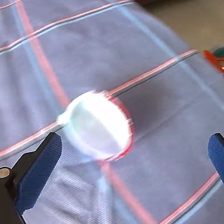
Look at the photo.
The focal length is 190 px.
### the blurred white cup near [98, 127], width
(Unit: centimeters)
about 7.2 centimeters

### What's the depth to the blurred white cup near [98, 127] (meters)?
about 0.178 meters

